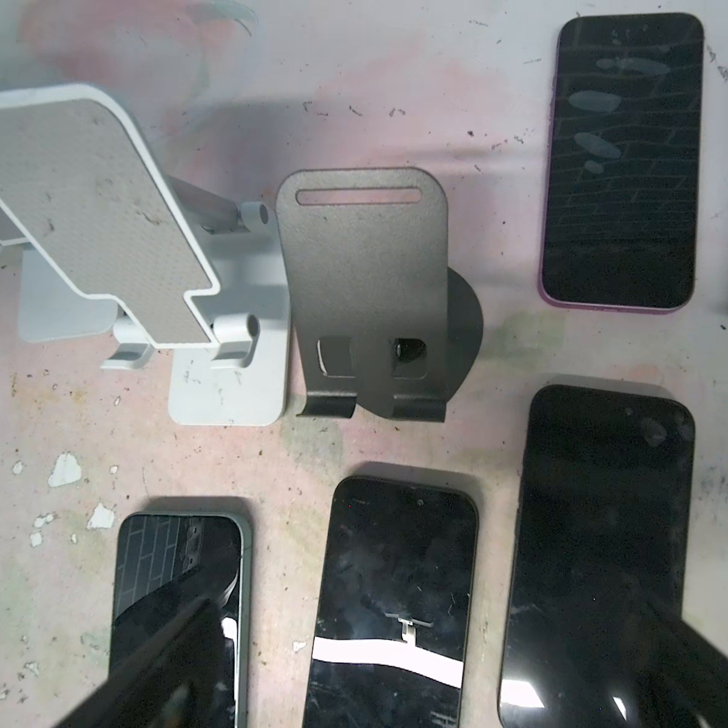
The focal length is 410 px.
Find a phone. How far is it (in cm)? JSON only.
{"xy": [630, 64], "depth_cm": 21.1}
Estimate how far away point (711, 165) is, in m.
0.207
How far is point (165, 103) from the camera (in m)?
0.258
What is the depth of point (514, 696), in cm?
18.0
